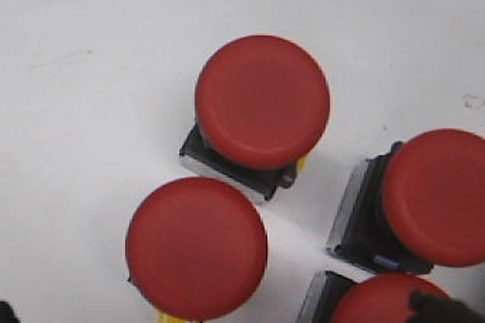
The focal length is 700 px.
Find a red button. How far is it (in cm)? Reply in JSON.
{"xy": [262, 97], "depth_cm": 19.4}
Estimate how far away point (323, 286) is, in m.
0.234
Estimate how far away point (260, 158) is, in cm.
19.2
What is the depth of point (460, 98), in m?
0.276
